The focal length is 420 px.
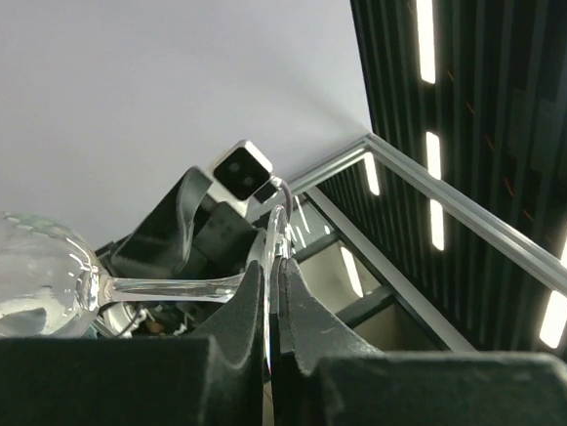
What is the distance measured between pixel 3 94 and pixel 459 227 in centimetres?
280.9

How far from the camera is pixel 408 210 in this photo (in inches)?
136.22

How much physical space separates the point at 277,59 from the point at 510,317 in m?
2.788

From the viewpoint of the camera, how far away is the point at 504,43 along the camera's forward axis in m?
1.829

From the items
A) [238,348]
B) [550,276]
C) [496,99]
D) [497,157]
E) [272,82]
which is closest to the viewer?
[238,348]

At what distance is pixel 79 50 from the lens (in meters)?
0.619

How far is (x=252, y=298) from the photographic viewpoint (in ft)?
0.336

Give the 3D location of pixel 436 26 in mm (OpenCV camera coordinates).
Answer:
(779, -945, 2142)

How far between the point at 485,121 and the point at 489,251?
3.113 feet

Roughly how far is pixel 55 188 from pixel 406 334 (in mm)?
3793

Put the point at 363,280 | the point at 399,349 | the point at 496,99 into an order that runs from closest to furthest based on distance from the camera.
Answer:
the point at 496,99
the point at 399,349
the point at 363,280

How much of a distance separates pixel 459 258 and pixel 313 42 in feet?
8.898

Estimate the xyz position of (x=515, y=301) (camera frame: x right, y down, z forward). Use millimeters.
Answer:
(1494, 569, 2726)

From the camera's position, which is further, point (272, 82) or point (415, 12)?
point (415, 12)

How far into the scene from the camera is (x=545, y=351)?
268.6 centimetres

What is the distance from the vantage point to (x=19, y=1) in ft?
1.827

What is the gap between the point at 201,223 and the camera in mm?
350

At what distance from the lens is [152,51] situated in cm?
66.3

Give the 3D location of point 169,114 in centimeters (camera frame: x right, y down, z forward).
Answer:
(-20.0, -17.1, 73.2)

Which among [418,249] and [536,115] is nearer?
[536,115]

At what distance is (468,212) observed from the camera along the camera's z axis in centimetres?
70.7

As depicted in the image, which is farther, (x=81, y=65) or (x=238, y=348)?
(x=81, y=65)

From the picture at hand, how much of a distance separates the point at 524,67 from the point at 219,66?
1.620 m
